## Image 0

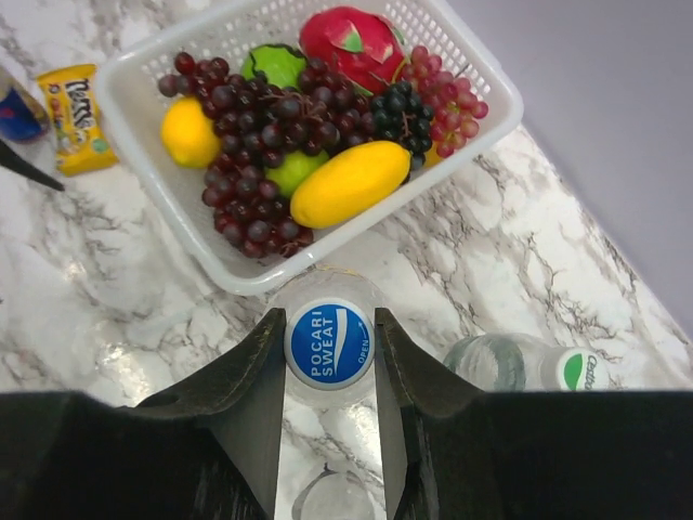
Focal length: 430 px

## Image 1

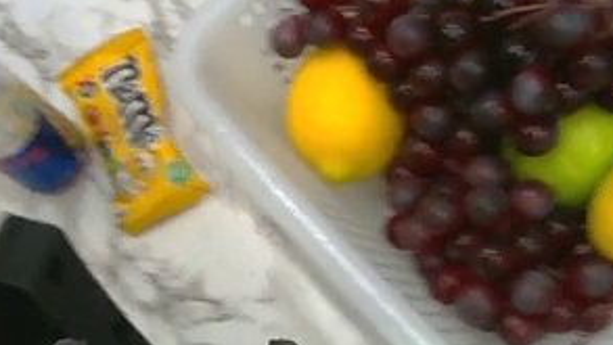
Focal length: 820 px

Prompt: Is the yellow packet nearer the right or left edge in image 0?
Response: Left.

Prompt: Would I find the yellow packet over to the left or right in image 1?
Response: Left.

